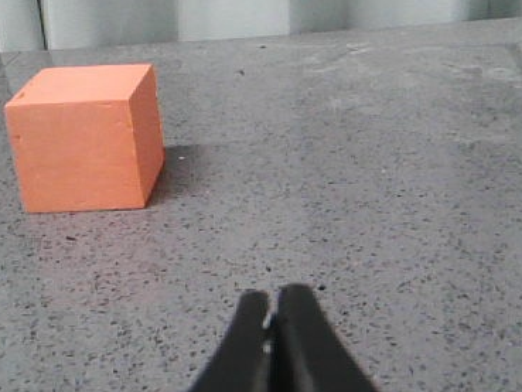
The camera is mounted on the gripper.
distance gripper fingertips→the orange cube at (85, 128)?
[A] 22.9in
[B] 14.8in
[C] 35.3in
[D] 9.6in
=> D
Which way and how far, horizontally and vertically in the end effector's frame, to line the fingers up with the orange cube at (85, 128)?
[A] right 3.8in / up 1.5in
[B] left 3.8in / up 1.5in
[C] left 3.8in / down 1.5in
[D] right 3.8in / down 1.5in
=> C
